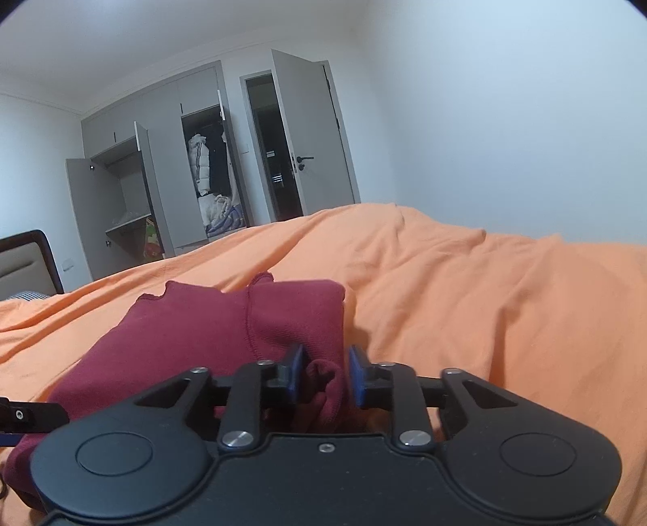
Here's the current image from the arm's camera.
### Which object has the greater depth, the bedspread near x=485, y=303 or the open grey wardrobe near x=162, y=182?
The open grey wardrobe

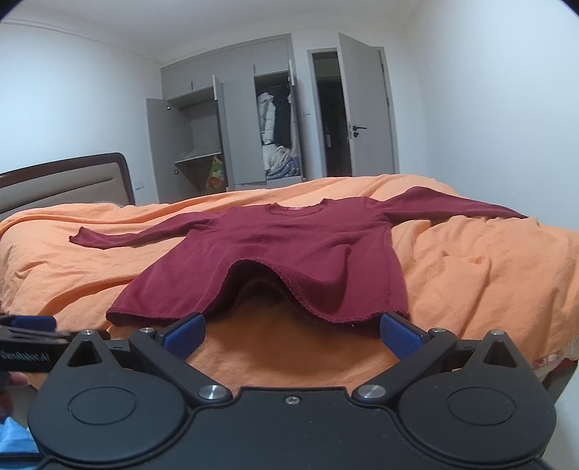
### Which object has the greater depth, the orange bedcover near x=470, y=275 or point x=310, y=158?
Point x=310, y=158

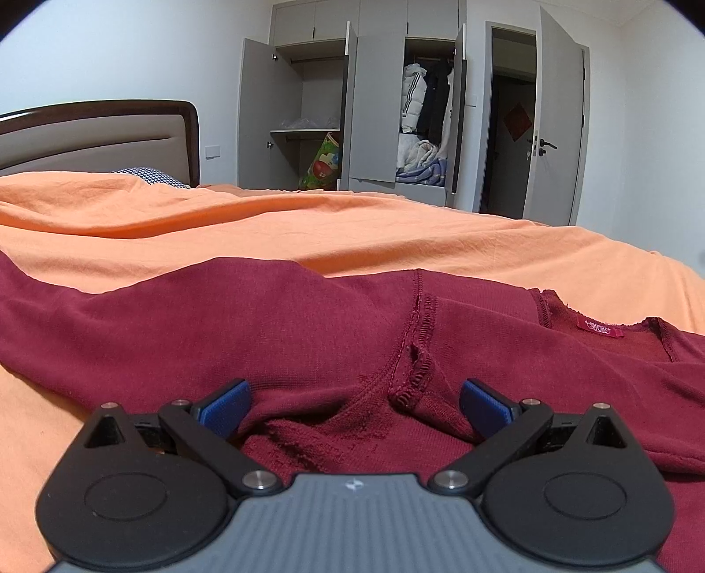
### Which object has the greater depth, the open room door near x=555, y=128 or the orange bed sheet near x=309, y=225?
The open room door

